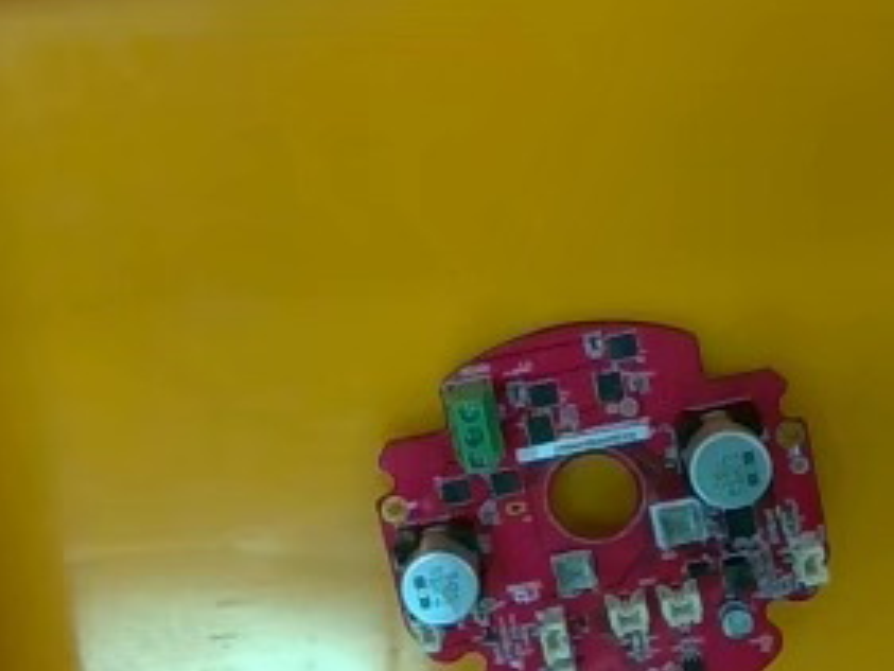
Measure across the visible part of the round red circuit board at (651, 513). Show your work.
Real size ≈ 8.9 cm
Edge pixels: (397, 577), (813, 473)
Apparent size = √((813 − 397)² + (577 − 473)²) = 429 px
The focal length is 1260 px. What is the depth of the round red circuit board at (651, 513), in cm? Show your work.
Distance = focal length × real size / apparent size = 1260 × 8.9 / 429 = 26.1 cm
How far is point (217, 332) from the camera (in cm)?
26.4
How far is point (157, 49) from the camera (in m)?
0.245
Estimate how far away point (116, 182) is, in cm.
25.5
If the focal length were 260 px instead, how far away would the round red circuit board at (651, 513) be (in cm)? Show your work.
Distance = focal length × real size / apparent size = 260 × 8.9 / 429 = 5.4 cm
